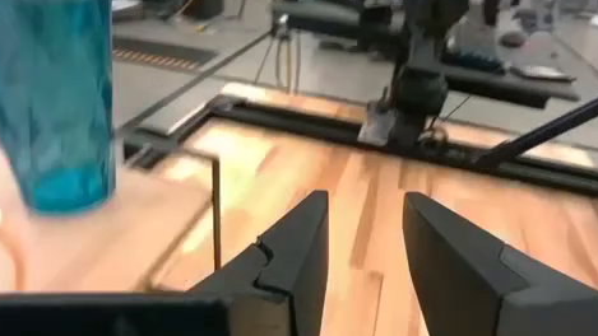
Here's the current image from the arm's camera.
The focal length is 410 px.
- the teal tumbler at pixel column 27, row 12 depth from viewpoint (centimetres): 22
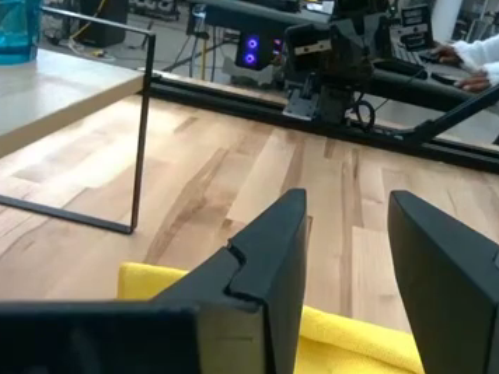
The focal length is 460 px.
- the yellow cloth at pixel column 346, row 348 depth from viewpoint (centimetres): 34
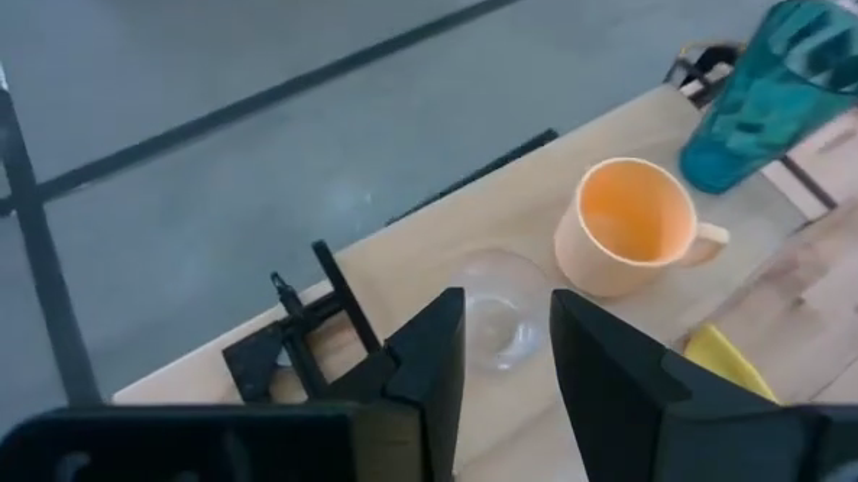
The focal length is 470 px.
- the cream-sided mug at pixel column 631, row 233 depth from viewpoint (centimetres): 39
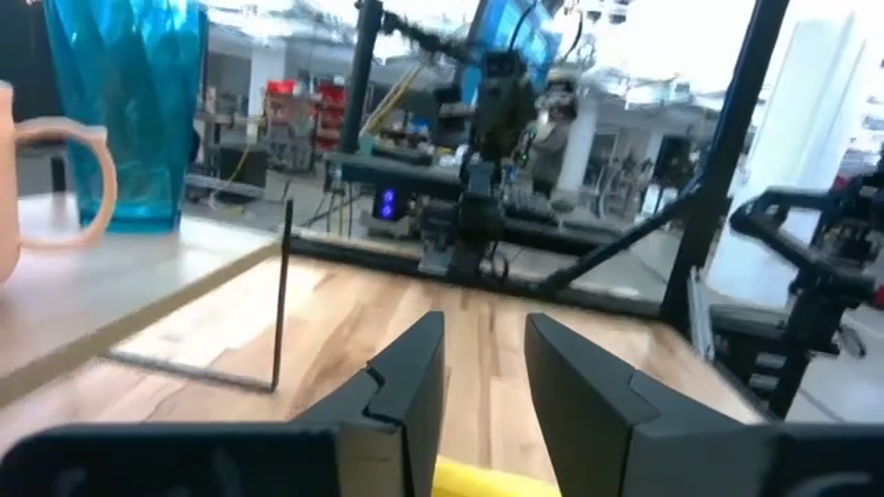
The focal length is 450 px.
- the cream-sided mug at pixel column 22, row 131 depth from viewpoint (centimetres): 19
